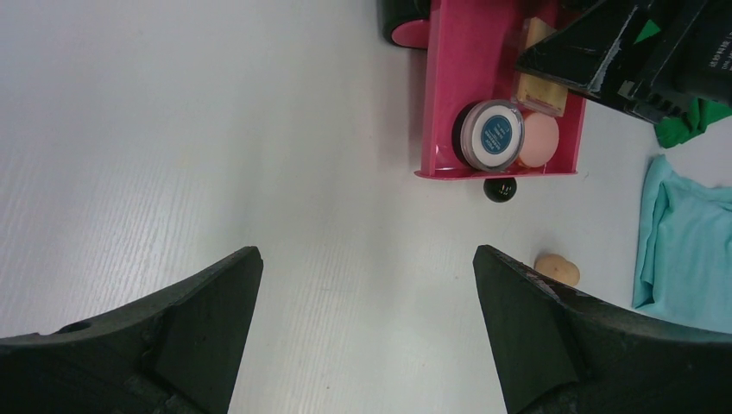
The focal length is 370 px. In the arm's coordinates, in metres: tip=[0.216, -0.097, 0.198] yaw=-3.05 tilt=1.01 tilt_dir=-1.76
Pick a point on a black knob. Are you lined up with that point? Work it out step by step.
Black knob: at (499, 187)
Spot straight below the gripper: (282, 243)
Offset right in the image ≈ 0.187 m
Offset up in the image ≈ 0.049 m
Image right, in the arm's axes = (cos(yaw), sin(yaw)) = (cos(-3.05), sin(-3.05)) = (-0.996, -0.091)
Image up, in the arm's axes = (-sin(yaw), cos(yaw)) = (0.091, -0.996)
Move = offset right × image right + offset up × image up = 0.187 × (-0.996, -0.091) + 0.049 × (0.091, -0.996) = (-0.182, -0.066) m
Goal = tip + move = (0.216, -0.097) + (-0.182, -0.066) = (0.034, -0.163) m
Length of the move = √((-0.182)² + (-0.066)²) = 0.194 m
Lined up (within 0.02 m)? 0.194 ≥ 0.02, so no
